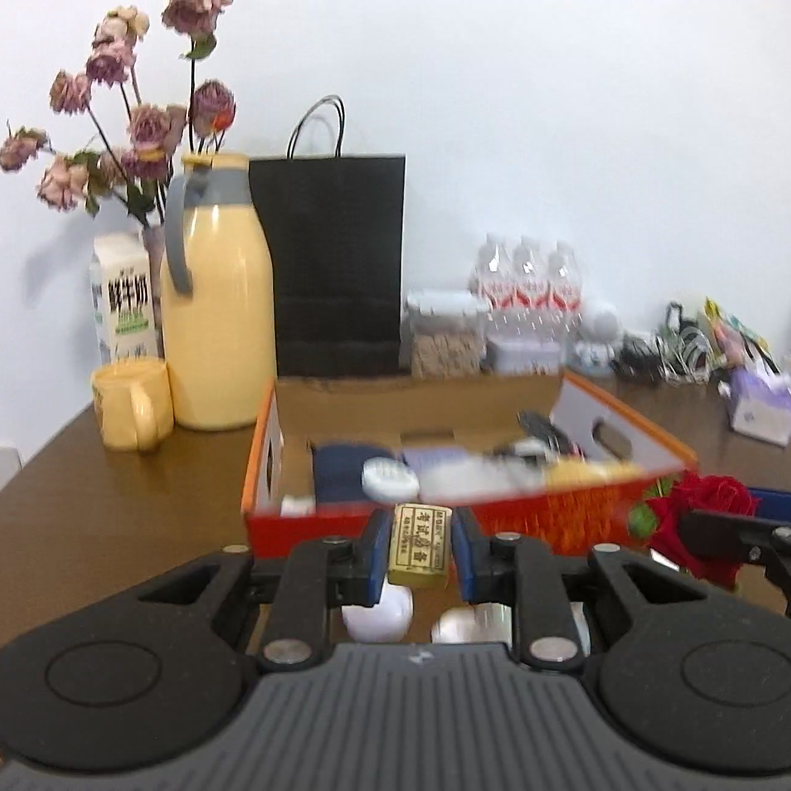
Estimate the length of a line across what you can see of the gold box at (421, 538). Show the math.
Real size ≈ 2.4 cm
Edge pixels: (417, 587), (425, 505)
Apparent size = √((425 − 417)² + (587 − 505)²) = 82 px
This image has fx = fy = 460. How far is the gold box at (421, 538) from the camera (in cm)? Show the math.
Depth = focal length × real size ÷ apparent size = 460 × 2.4 ÷ 82 = 13.5 cm
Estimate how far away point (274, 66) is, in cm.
54.3
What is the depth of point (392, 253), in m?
0.59
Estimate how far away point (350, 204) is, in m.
0.56
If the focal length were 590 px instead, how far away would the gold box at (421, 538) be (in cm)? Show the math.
Depth = focal length × real size ÷ apparent size = 590 × 2.4 ÷ 82 = 17.3 cm
